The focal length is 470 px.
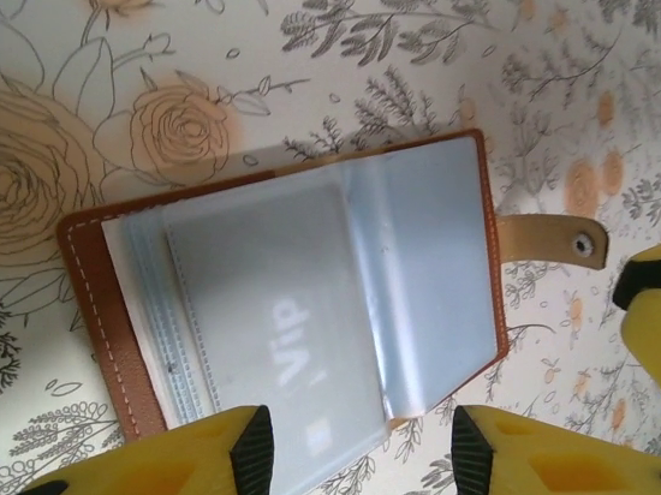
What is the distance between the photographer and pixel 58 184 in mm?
111

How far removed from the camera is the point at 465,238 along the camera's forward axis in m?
0.186

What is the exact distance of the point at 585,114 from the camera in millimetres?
252

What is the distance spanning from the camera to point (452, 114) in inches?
7.43

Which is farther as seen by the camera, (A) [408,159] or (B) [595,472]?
(A) [408,159]

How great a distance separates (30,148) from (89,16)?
0.113ft

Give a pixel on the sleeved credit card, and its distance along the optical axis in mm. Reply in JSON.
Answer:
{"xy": [266, 315], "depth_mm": 133}

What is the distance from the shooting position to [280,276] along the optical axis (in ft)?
0.442

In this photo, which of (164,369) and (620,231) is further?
(620,231)

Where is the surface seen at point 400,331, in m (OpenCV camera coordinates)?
(0.025, 0.030, 0.165)

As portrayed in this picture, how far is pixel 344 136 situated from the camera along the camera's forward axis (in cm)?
15.8

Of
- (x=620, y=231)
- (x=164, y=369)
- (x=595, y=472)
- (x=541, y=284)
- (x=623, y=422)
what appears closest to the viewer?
(x=595, y=472)

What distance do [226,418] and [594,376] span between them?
0.271m

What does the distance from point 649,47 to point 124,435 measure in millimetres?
363

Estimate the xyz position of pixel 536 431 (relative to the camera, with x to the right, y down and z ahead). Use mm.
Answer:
(34, 30, 74)

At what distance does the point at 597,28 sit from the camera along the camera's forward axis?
0.254 metres

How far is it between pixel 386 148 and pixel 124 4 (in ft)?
0.288

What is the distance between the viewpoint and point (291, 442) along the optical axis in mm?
140
